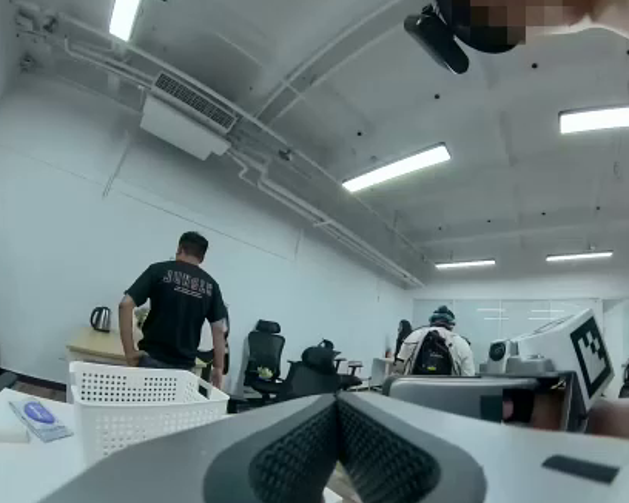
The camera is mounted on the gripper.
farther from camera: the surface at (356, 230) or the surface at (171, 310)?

surface at (356, 230)

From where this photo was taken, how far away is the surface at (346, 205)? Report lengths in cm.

423

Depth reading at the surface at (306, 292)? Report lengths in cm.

379

